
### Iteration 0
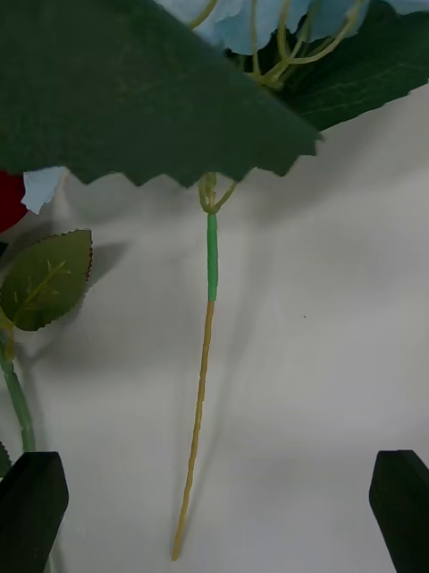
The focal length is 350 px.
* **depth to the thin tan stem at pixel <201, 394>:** 0.158 meters

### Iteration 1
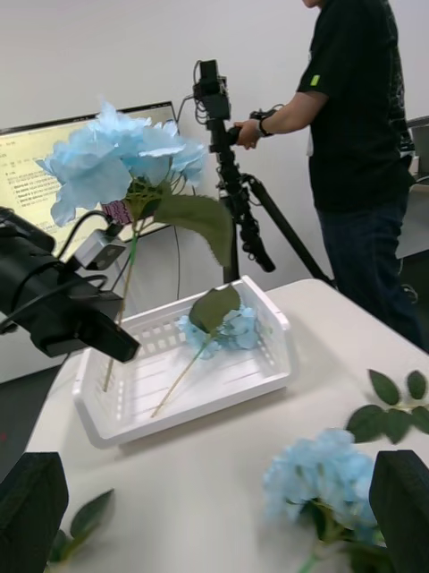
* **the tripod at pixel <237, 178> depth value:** 1.038 meters

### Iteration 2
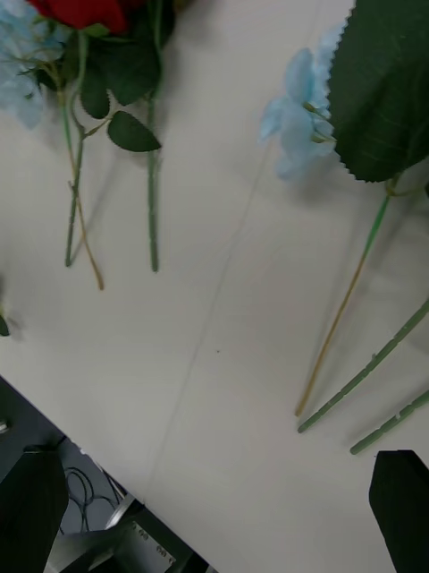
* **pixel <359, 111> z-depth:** 0.177 meters
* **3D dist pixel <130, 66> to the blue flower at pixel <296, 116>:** 0.186 meters
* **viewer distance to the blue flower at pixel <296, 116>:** 0.220 meters

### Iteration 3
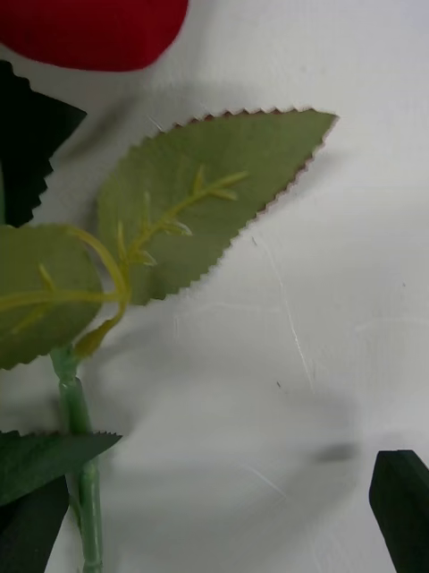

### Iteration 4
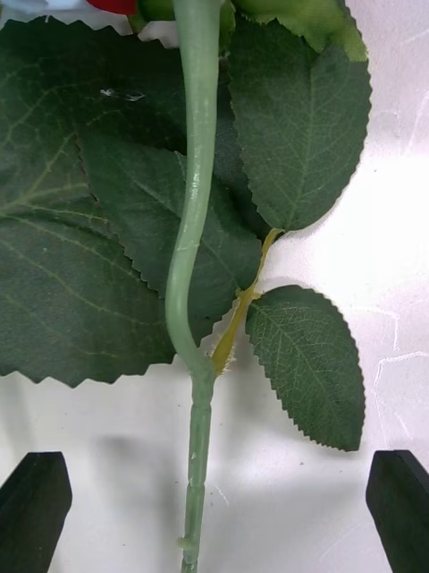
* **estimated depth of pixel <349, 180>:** 0.097 meters
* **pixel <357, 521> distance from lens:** 0.116 meters
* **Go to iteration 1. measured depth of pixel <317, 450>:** 0.353 meters
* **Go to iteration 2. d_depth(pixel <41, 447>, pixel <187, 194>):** 1.389 meters
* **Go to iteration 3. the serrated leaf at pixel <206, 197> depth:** 0.080 meters
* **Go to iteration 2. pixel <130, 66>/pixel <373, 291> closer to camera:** pixel <373, 291>
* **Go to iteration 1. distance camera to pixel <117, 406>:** 0.664 meters
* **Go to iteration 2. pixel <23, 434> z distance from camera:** 1.804 meters
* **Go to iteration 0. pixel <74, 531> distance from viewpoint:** 0.184 meters
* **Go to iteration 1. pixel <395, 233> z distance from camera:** 1.100 meters
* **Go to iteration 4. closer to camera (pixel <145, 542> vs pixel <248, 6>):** pixel <248, 6>
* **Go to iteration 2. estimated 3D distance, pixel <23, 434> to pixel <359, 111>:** 2.111 meters
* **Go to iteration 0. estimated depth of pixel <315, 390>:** 0.160 meters
